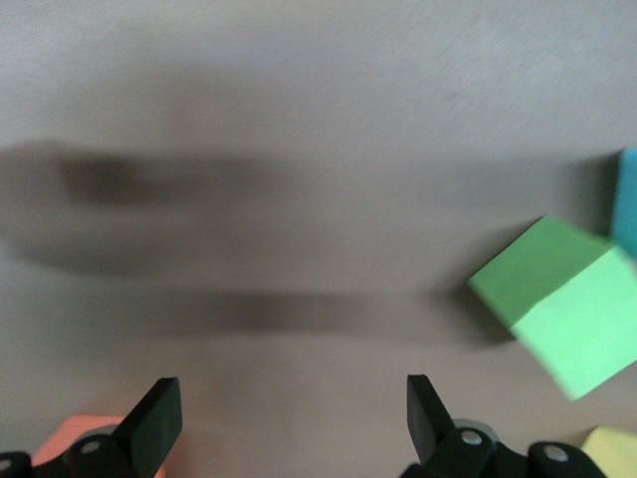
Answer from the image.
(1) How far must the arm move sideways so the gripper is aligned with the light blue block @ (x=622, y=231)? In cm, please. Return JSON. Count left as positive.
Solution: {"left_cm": -19.0}
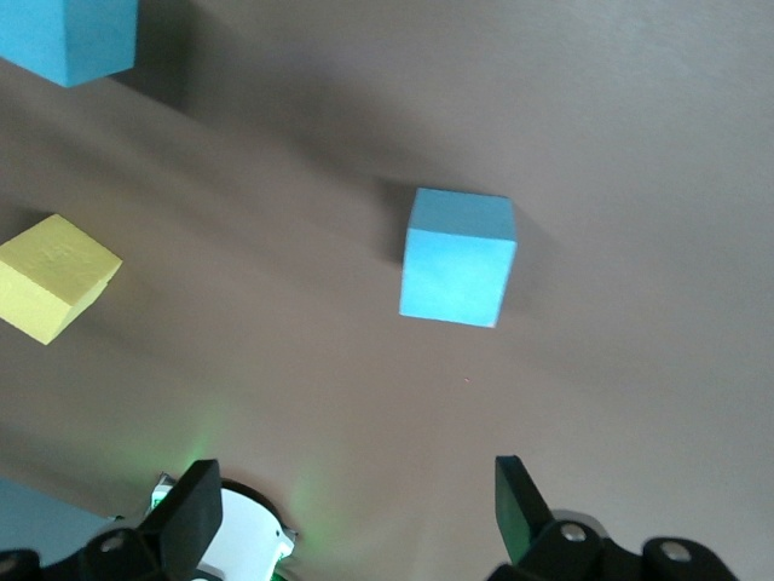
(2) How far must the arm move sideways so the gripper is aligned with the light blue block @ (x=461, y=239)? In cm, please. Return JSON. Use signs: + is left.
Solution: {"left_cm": -5.1}
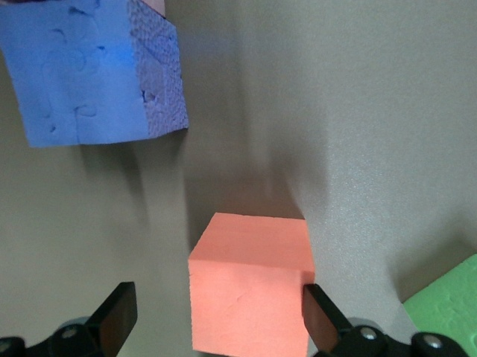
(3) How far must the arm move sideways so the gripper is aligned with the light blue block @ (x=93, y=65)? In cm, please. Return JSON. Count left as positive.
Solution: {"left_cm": 5.1}
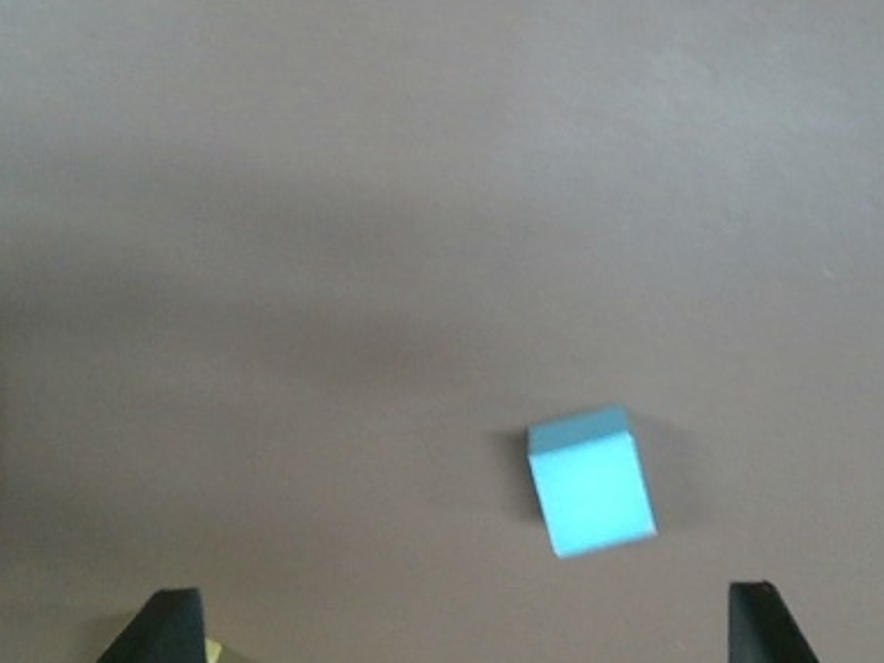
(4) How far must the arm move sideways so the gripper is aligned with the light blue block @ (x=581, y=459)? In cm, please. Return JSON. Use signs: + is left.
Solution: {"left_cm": -4.4}
